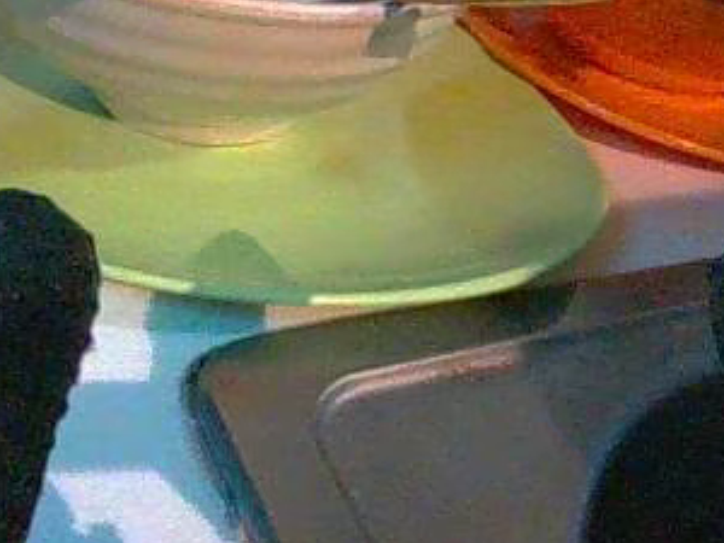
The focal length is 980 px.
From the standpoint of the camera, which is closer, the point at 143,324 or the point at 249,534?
the point at 249,534

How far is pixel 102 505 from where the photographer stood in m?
0.183

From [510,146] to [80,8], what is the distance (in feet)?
0.458

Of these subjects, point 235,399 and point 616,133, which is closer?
point 235,399

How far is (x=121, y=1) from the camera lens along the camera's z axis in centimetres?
20.3

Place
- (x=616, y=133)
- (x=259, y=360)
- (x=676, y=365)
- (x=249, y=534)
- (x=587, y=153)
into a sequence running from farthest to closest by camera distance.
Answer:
1. (x=616, y=133)
2. (x=587, y=153)
3. (x=676, y=365)
4. (x=259, y=360)
5. (x=249, y=534)

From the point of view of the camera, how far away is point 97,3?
205mm

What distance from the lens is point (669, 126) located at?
1.134 ft

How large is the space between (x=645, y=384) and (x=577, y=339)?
0.020m

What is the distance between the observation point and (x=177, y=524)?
183 millimetres

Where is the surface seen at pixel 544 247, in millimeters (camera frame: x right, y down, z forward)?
(47, -6, 254)

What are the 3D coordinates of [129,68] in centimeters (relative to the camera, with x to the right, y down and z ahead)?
(-5.6, -4.9, 23.0)

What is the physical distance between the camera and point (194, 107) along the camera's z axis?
0.247m

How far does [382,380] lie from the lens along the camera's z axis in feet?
0.731

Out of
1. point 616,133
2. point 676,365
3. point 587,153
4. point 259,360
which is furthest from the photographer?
point 616,133

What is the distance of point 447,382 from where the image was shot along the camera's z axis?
227 mm

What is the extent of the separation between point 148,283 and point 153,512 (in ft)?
0.168

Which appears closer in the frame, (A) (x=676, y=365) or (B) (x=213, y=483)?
(B) (x=213, y=483)

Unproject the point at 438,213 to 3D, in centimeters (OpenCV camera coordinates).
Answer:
(2.0, -1.6, 26.0)

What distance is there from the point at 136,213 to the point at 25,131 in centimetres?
4.6

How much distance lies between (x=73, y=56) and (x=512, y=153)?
5.18 inches

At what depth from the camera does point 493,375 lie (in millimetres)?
232

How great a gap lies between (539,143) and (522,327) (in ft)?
0.251
